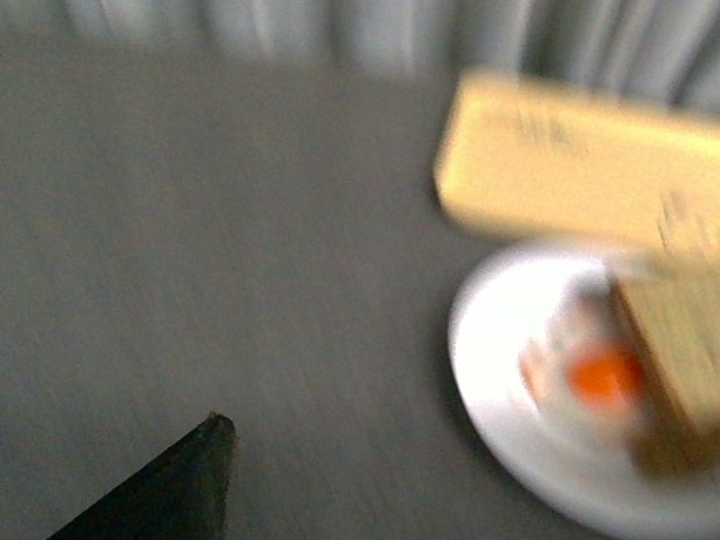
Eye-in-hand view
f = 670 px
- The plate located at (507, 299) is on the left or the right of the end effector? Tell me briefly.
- The answer is right.
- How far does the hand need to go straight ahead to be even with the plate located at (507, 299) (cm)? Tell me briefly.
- 25.9 centimetres more.
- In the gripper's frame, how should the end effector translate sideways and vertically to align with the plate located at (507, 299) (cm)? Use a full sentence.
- It's 3.2 centimetres right and 12.5 centimetres down in the gripper's frame.
